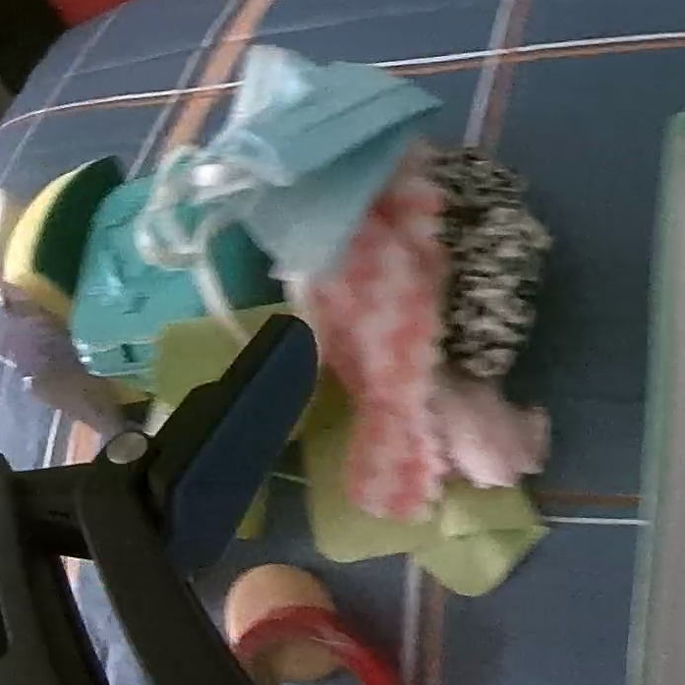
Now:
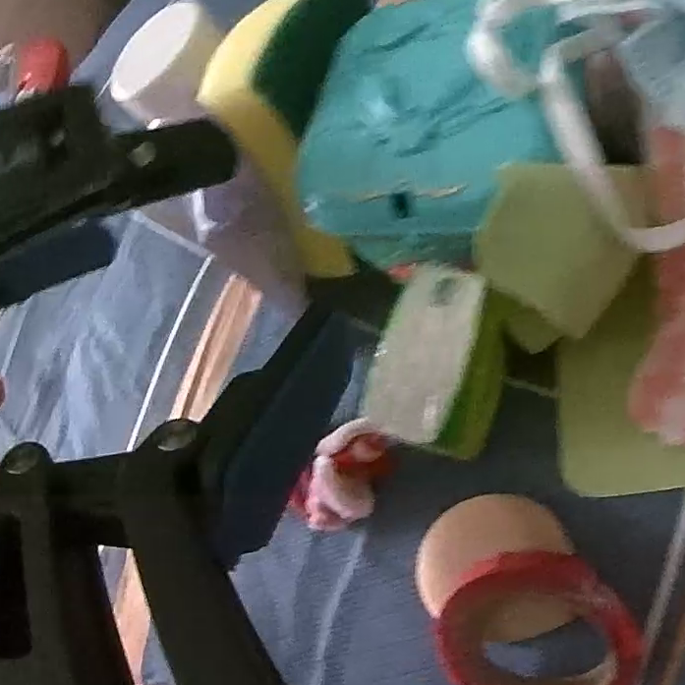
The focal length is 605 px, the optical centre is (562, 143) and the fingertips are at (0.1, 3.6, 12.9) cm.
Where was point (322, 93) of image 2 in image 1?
[82, 267]
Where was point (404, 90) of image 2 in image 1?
[125, 262]
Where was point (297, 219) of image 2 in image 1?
[83, 366]
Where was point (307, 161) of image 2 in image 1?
[75, 322]
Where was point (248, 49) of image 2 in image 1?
[27, 238]
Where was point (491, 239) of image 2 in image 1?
[160, 382]
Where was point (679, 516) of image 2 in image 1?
[407, 575]
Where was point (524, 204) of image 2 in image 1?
[180, 352]
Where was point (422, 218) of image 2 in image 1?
[142, 362]
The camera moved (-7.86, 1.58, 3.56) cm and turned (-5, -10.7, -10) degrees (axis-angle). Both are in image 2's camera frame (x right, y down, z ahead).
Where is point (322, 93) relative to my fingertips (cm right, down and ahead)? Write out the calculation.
Match in image 1: (82, 267)
Lens distortion: too large to triangulate
Depth by eye ≈ 16.7 cm
Right of the camera ≈ -7.0 cm
Down from the camera ≈ -1.4 cm
From the fingertips = (right, down, depth) - fingertips = (-7.0, -1.4, 16.7) - (0.1, 3.6, 12.9) = (-7.1, -5.0, 3.8) cm
Between the fingers? no
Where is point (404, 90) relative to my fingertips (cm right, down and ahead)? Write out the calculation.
Match in image 1: (125, 262)
Lens distortion: too large to triangulate
Depth by eye ≈ 15.5 cm
Right of the camera ≈ -4.2 cm
Down from the camera ≈ -1.4 cm
From the fingertips = (right, down, depth) - fingertips = (-4.2, -1.4, 15.5) - (0.1, 3.6, 12.9) = (-4.3, -5.0, 2.6) cm
Between the fingers? no
